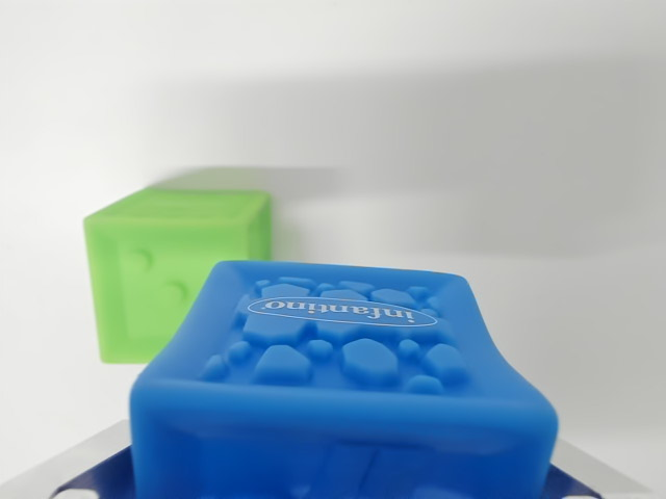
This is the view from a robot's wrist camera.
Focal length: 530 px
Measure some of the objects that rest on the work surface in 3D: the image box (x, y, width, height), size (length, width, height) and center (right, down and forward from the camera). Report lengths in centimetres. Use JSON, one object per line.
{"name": "green rubber block", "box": [84, 188, 187, 175], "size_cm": [5.7, 5.6, 5.1], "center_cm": [-5.5, 0.8, 21.0]}

